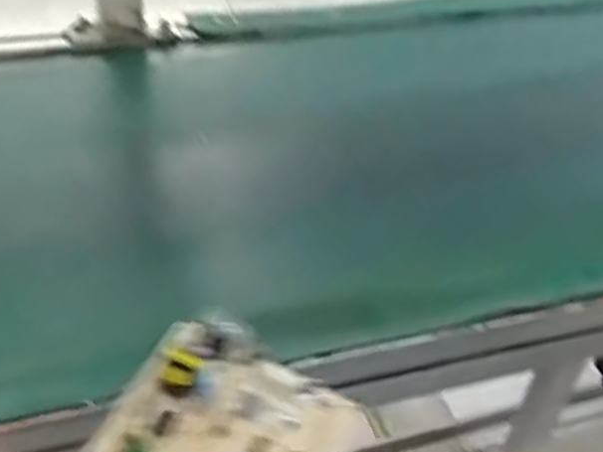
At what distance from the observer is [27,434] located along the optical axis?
419mm

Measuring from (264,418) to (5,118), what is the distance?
1.402 feet

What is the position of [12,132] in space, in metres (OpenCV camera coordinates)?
(-0.240, -0.075, 0.679)

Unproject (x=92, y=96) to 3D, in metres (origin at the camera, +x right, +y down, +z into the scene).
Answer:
(-0.187, -0.113, 0.731)

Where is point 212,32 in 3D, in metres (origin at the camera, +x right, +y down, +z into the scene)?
(-0.086, -0.187, 0.800)

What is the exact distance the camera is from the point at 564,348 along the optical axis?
1.738 ft

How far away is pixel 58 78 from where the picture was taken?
72.7cm

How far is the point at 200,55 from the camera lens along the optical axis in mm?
777

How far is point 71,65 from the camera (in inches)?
29.32

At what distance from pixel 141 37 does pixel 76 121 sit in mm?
111

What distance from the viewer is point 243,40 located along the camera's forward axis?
79.7 centimetres

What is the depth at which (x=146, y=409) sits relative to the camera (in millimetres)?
342

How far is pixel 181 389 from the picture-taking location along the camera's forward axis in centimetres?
35.3

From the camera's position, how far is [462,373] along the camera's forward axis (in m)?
0.530
